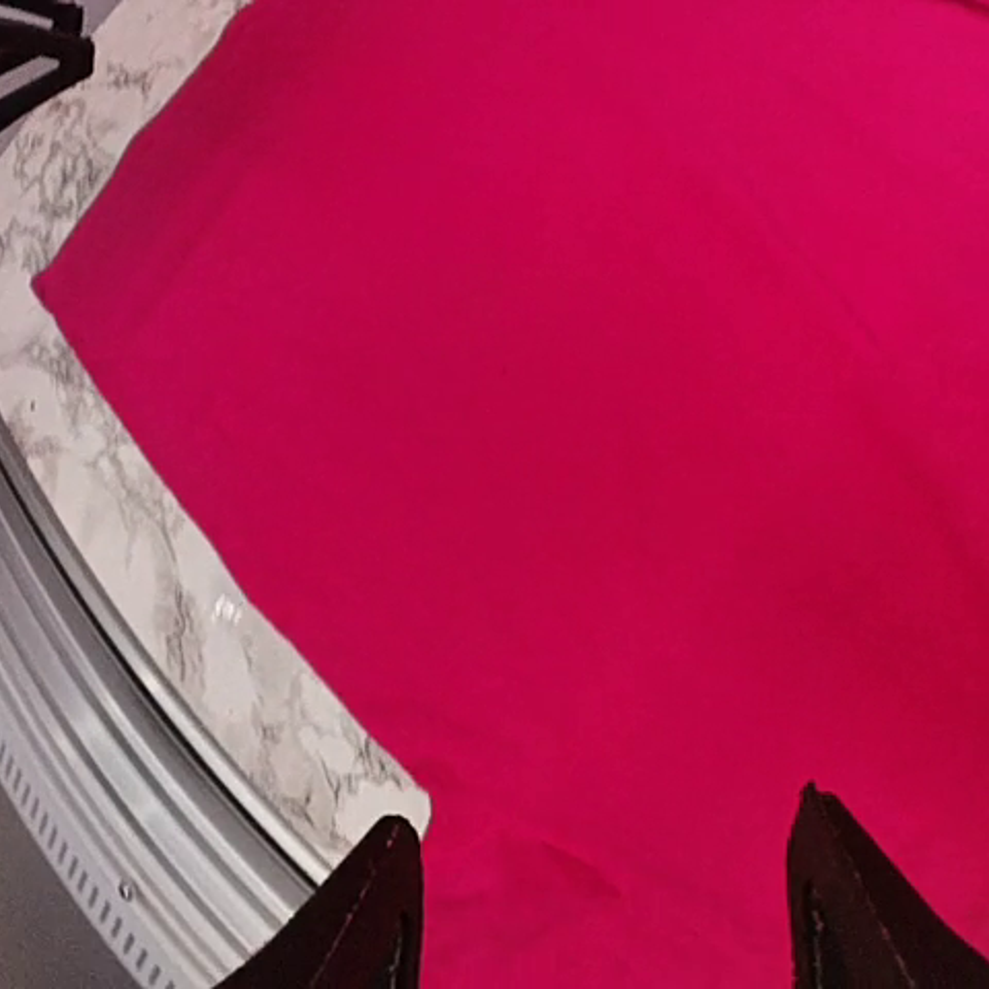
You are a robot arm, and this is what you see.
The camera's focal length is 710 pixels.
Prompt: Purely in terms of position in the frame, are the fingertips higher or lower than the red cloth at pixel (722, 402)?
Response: Lower.

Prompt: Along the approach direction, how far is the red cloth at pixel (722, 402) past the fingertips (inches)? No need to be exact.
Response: 7

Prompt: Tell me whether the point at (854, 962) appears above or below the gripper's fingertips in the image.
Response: Below.

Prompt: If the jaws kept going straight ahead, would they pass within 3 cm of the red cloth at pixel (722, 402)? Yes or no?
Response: No.

